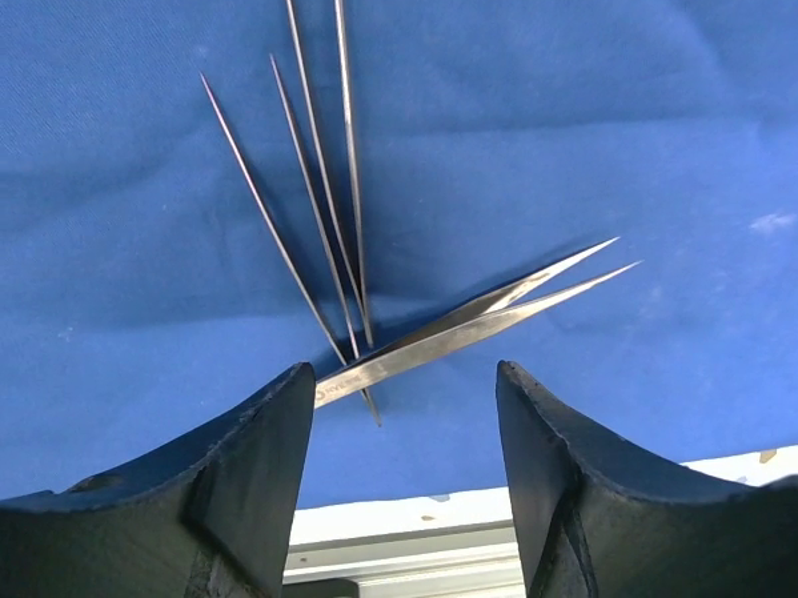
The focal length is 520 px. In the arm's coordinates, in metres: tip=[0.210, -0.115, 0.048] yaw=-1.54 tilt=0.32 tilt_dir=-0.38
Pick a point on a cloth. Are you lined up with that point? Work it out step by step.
Cloth: at (552, 108)
Going straight down, the gripper lands at: (396, 305)
Gap right in the picture: about 0.045 m
Gap up in the picture: about 0.064 m
Picture right, in the arm's axes = (cos(yaw), sin(yaw)) = (cos(-1.54), sin(-1.54)) = (0.031, -1.000)
Picture up, in the arm's axes = (-sin(yaw), cos(yaw)) = (1.000, 0.031)
Move = gap right * picture right + gap up * picture up = 0.045 * (0.031, -1.000) + 0.064 * (1.000, 0.031) = (0.065, -0.043) m
New position = tip + move = (0.210, -0.115) + (0.065, -0.043) = (0.275, -0.158) m
Length of the move = sqrt(0.065^2 + (-0.043)^2) = 0.078 m
Lined up (within 0.02 m)? 0.078 >= 0.02, so no
